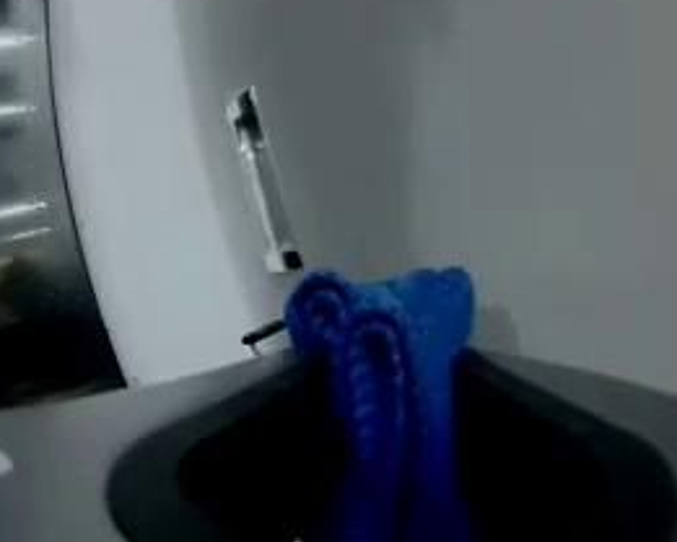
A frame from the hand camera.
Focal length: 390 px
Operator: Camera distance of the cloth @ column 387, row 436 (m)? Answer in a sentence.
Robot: Measured from the camera, the cloth @ column 387, row 436 is 0.104 metres away.
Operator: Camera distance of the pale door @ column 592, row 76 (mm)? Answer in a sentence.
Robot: The range from the camera to the pale door @ column 592, row 76 is 79 millimetres.
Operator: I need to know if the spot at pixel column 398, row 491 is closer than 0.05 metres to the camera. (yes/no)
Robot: no
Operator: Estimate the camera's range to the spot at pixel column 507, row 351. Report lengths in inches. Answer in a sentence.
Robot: Along the camera's viewing axis, the spot at pixel column 507, row 351 is 5.3 inches out.
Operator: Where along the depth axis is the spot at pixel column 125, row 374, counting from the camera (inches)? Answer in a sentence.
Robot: The depth of the spot at pixel column 125, row 374 is 10.5 inches.
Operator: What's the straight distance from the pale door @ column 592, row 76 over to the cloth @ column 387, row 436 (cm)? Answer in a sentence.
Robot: The straight-line distance between the pale door @ column 592, row 76 and the cloth @ column 387, row 436 is 10.9 centimetres.
